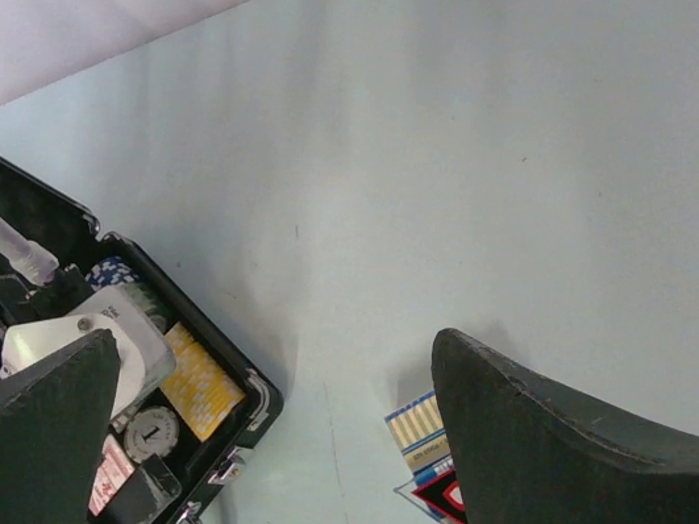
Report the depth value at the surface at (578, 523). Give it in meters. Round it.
0.08 meters
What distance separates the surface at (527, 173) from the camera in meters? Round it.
0.35 meters
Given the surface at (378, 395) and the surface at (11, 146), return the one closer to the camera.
the surface at (378, 395)
